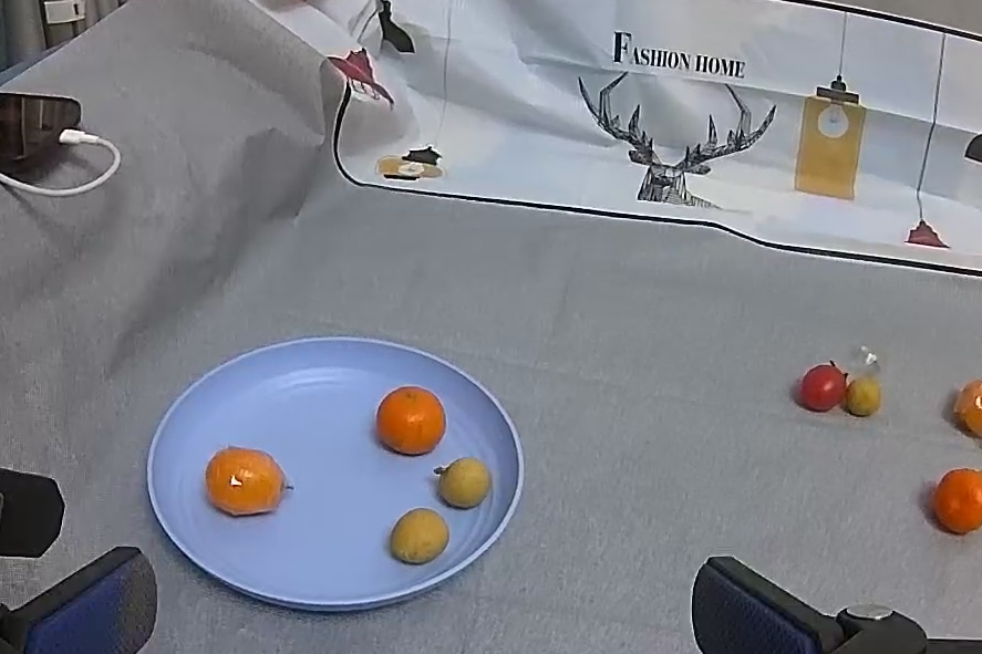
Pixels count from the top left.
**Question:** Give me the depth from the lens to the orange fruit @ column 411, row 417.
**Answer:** Depth: 45.4 centimetres.

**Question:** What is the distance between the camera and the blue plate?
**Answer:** I'd estimate 48.7 centimetres.

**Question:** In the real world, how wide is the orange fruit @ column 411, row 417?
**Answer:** Probably around 3.7 centimetres.

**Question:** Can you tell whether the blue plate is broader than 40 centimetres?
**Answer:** Nope

